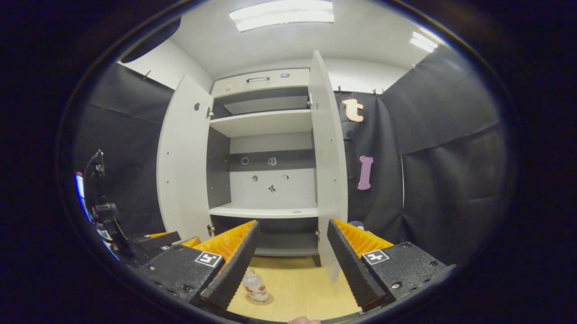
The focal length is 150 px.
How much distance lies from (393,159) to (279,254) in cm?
115.4

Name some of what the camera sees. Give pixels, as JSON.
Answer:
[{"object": "coaster", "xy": [269, 299]}]

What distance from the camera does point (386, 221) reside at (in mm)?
980

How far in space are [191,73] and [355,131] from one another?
2.116 m

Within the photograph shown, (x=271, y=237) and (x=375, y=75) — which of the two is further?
(x=375, y=75)

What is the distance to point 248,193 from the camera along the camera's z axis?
0.811 metres

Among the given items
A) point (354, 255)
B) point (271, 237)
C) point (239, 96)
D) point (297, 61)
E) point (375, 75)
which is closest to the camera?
point (354, 255)

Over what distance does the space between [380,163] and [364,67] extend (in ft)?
5.034

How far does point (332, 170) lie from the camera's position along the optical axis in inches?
12.79

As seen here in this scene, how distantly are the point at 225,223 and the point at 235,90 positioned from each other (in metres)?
0.773

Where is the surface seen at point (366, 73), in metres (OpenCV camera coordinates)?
(0.986, -1.332, 1.273)

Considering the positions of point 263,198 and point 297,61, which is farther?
point 297,61

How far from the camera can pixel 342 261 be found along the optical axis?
87 mm

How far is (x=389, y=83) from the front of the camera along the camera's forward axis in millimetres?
1207

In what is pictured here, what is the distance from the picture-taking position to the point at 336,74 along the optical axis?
1.300 m

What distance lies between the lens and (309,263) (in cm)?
54.4

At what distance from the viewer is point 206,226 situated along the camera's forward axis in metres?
0.493

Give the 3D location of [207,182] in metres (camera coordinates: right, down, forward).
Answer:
(-0.363, 0.088, 0.569)
